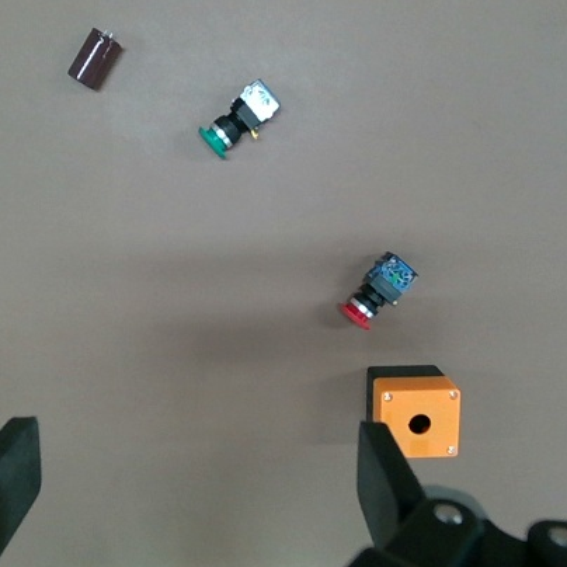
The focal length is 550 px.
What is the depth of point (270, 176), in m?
0.55
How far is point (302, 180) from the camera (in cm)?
55.4
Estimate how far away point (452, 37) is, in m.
0.53
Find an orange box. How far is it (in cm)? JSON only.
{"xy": [414, 400], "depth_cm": 52.5}
